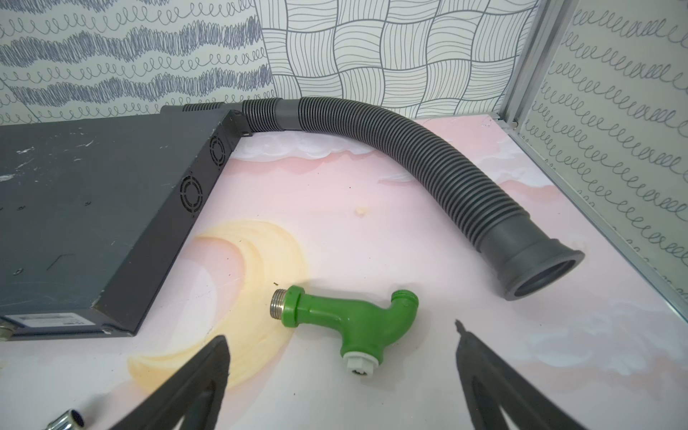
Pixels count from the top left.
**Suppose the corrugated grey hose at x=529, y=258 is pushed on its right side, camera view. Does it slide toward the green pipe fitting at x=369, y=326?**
yes

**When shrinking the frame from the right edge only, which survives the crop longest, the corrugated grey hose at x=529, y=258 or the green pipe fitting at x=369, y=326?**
the green pipe fitting

